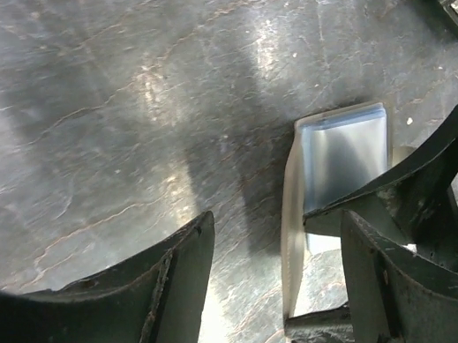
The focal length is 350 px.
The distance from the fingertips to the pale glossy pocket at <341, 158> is 10.9 centimeters.
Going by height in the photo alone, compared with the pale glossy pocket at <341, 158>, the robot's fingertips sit lower.
